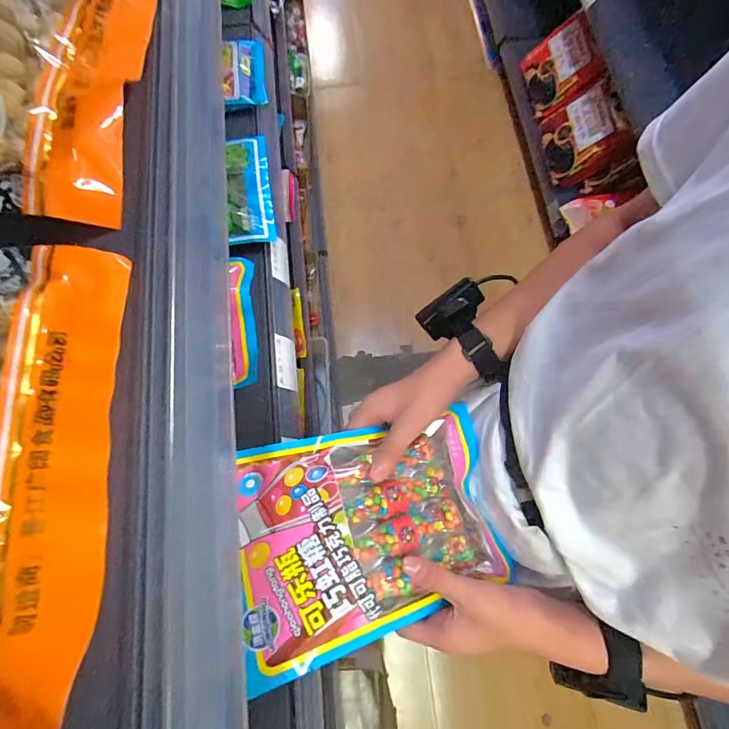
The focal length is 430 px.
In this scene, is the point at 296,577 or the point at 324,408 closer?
the point at 296,577

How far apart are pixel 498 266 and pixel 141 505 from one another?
2.02m

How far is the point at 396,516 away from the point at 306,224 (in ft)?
4.15

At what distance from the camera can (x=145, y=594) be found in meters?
0.17

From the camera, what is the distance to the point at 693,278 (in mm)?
228

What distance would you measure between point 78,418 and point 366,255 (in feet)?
6.03

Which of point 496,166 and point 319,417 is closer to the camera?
point 319,417

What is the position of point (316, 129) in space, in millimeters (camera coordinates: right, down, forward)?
(-184, -895, 1617)

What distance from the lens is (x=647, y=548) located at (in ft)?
0.95

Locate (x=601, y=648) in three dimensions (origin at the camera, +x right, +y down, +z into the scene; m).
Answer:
(0.178, 0.213, 0.328)

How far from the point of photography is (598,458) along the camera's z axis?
29.2 cm

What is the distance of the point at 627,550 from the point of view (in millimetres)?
303

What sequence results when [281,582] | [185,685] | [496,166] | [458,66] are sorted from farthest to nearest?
1. [496,166]
2. [458,66]
3. [281,582]
4. [185,685]

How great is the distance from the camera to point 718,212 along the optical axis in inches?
8.50

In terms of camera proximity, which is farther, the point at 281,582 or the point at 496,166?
the point at 496,166

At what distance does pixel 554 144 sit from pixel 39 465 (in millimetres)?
1761

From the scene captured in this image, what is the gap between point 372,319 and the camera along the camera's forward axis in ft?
6.60

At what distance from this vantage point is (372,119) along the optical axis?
165.6cm

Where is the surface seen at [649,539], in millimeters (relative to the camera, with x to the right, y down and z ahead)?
(184, 113, 283)

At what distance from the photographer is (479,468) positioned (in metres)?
0.43

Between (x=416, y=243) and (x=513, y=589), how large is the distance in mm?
1747

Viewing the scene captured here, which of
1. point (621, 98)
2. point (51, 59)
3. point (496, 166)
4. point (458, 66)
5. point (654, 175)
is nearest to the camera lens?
point (51, 59)

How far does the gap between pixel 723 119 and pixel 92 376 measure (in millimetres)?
345
